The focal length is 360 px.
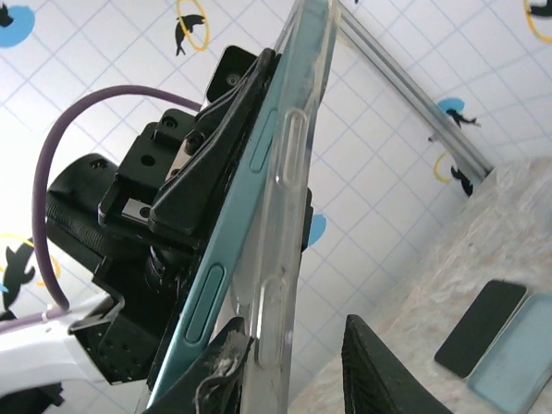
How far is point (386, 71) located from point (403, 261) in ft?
1.374

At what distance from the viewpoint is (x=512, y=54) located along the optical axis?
0.547 meters

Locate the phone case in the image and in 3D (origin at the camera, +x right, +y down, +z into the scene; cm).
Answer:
[288,193], at (0.4, -0.4, 10.1)

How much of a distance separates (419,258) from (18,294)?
2.561ft

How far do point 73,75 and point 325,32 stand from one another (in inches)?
29.39

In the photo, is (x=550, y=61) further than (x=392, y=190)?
No

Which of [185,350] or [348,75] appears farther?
[348,75]

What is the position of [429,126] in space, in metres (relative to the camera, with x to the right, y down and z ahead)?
(0.348, -0.184, 0.805)

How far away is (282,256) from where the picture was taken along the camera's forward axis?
0.099 metres

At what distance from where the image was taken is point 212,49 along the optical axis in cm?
73.7

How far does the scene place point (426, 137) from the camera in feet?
2.654

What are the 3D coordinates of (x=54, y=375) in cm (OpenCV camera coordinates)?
(-18.2, 13.8, 30.1)

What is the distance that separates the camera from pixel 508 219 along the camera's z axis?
0.594m

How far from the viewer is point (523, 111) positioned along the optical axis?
61.4 cm

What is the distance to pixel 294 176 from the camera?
10.1 centimetres

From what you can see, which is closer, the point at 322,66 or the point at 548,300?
the point at 322,66

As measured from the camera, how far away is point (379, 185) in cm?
79.3

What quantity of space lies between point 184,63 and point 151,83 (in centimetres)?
7.8
